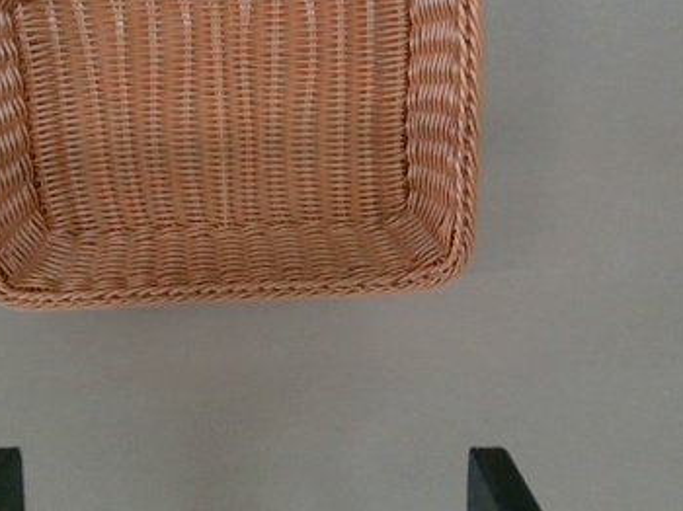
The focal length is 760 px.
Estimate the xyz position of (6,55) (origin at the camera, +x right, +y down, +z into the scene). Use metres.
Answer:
(-0.228, -0.136, 0.489)

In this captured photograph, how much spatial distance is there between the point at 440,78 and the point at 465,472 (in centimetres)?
34.9

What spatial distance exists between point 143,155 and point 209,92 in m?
0.067

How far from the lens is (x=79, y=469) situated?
62.6 cm

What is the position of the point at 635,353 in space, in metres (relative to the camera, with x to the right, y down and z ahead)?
(0.243, 0.080, 0.656)

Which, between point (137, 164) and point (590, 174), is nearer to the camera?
point (137, 164)

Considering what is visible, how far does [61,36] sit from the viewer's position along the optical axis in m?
0.497

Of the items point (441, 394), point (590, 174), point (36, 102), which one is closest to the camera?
point (36, 102)

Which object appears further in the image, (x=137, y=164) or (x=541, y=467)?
(x=541, y=467)

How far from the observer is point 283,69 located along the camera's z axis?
20.79 inches

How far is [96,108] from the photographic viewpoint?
519 mm

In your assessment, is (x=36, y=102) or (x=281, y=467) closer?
(x=36, y=102)

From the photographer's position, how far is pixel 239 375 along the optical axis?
614 mm

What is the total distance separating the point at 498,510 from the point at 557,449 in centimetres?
58.5

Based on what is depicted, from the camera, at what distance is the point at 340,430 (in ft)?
2.115

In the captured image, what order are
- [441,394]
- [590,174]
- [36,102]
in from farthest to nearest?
[441,394] → [590,174] → [36,102]

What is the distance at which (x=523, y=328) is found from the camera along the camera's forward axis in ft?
2.077

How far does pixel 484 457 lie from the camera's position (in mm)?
149

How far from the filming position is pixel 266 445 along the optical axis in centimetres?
64.1

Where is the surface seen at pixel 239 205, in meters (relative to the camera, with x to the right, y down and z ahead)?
(-0.077, -0.038, 0.561)

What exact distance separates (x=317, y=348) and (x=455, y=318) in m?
0.113

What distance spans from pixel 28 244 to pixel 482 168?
33.9cm

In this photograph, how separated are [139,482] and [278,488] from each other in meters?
0.115
